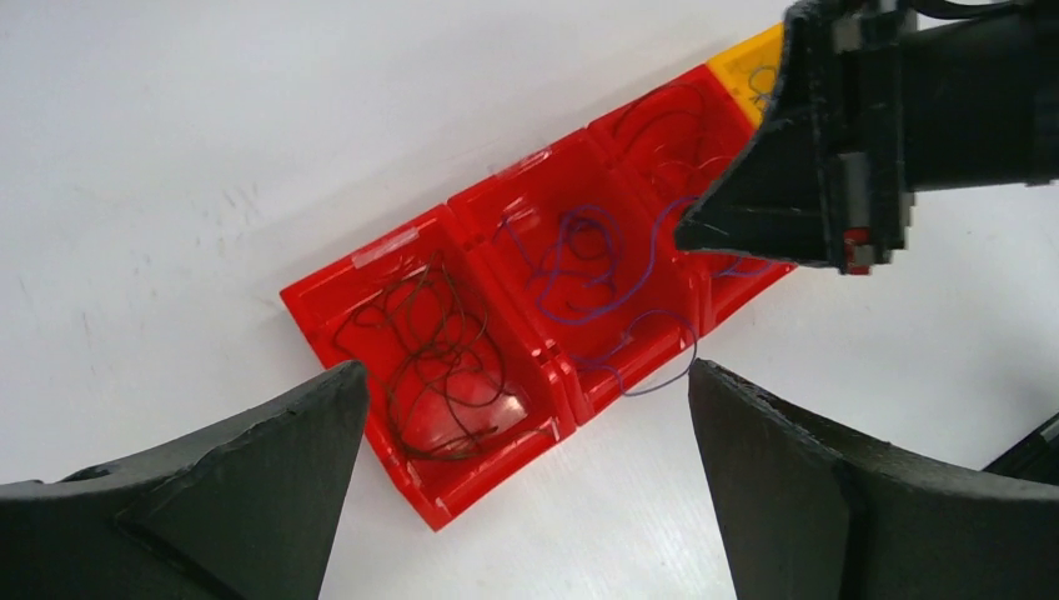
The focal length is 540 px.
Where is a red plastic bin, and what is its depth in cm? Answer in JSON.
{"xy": [402, 309], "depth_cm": 41.7}
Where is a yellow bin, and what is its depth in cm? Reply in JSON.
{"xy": [744, 68], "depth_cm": 45.1}
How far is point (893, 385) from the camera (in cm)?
48.2
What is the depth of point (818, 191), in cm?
22.0
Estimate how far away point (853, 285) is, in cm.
50.0
